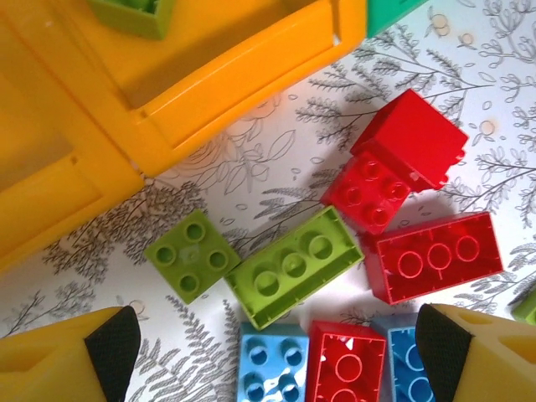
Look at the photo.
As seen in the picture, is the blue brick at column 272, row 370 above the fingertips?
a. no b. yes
a
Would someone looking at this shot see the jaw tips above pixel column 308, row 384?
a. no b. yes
b
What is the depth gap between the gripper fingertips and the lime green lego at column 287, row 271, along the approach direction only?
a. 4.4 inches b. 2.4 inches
b
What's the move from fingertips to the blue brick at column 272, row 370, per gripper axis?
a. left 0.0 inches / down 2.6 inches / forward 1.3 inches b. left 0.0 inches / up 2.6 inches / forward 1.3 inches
a
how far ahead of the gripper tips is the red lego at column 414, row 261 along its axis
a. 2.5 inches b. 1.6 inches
a
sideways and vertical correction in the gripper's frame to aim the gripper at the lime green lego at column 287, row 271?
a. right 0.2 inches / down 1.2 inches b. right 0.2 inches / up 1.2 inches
a
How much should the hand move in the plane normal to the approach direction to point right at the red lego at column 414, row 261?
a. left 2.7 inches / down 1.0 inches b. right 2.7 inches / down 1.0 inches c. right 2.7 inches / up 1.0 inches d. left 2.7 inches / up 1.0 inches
b
